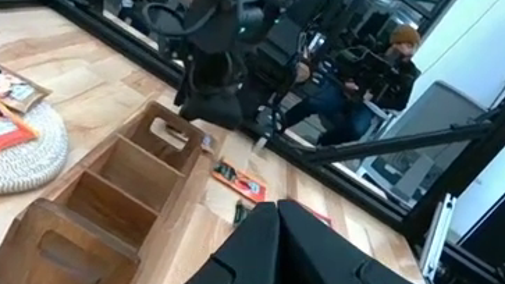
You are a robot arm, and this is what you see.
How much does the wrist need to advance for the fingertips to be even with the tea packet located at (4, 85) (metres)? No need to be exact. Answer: Looks like 0.32 metres.
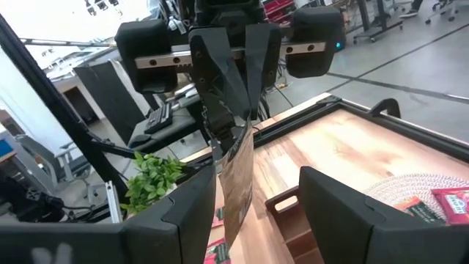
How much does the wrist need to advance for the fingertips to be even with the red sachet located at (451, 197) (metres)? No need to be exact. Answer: Looks like 0.18 metres.
